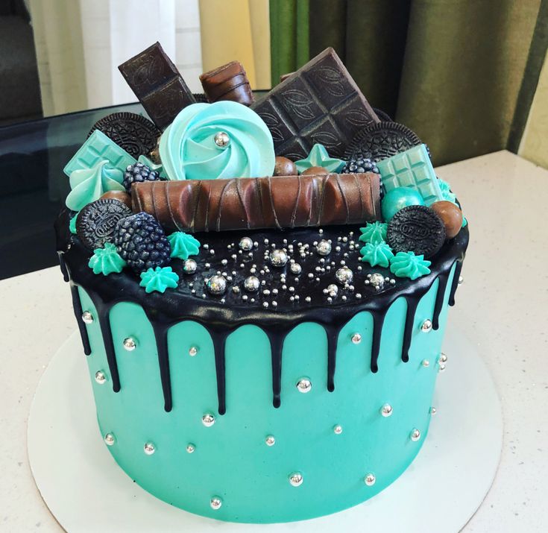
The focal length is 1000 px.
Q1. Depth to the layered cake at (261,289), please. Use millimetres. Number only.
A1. 425

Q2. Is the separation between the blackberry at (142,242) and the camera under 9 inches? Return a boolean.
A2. False

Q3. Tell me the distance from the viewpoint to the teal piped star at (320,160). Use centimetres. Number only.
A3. 50.8

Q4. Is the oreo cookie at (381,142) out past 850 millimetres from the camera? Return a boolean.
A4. False

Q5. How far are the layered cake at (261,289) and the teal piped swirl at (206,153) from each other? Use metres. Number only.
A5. 0.091

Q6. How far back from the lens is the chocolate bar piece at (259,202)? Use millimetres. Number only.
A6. 458

